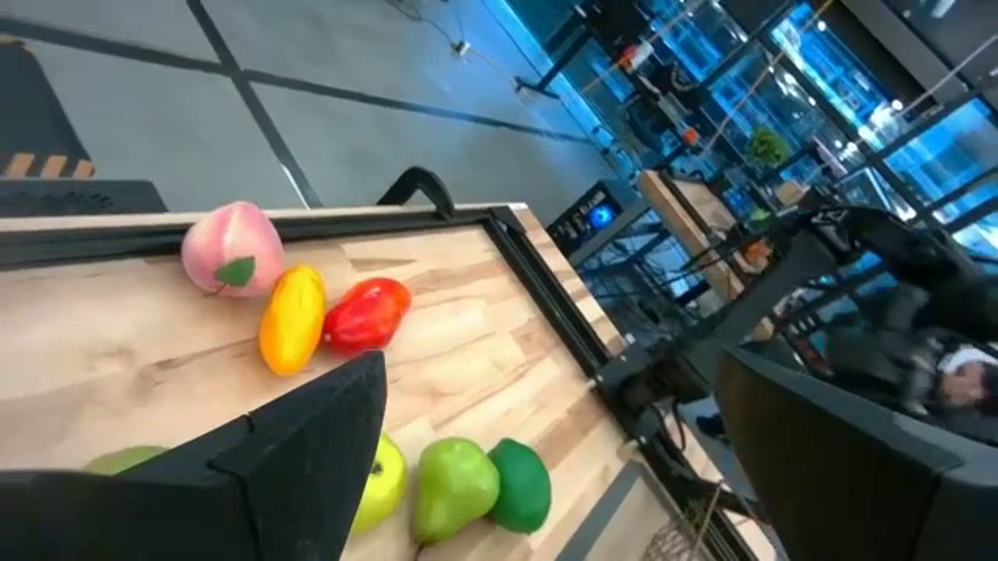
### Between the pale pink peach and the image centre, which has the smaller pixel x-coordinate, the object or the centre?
The object

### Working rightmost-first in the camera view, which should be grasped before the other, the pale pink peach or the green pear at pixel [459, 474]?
The green pear

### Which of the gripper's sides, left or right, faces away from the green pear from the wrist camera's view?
Right

